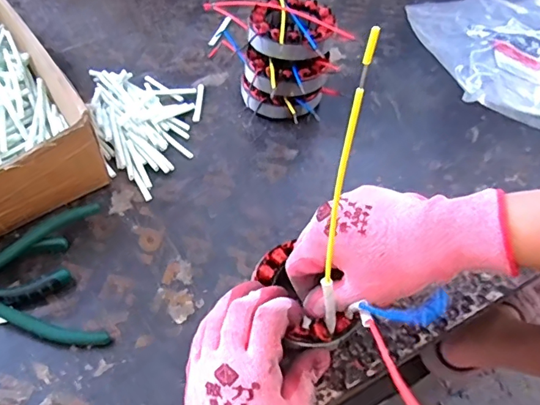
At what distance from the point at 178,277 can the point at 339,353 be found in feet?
0.47

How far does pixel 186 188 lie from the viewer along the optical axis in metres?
0.47

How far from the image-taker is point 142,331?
1.240 ft

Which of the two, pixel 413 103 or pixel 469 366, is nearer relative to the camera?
pixel 413 103

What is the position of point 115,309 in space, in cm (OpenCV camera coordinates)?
(-12.8, 8.8, 38.7)

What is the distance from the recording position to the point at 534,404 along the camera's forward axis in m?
0.90

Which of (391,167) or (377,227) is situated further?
(391,167)

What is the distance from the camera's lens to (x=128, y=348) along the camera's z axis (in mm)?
369

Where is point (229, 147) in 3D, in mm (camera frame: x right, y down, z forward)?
(-43, -57, 500)

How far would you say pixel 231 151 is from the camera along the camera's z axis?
49.7cm

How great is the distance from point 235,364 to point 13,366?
0.19 meters

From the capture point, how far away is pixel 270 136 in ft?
1.68

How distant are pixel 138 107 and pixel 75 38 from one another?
191mm

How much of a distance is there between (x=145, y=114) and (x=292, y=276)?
0.26 m

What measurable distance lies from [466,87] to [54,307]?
0.43 metres

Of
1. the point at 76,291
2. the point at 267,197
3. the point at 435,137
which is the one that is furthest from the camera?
the point at 435,137

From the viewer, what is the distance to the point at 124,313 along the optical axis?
38.6 cm

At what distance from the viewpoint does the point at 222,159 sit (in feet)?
1.60

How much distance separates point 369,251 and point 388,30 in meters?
0.42

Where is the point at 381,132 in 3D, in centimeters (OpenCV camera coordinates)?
(11.5, -7.4, 52.3)

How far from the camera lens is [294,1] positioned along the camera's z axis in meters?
0.50

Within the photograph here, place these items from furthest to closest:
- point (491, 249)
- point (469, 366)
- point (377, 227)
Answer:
point (469, 366), point (377, 227), point (491, 249)
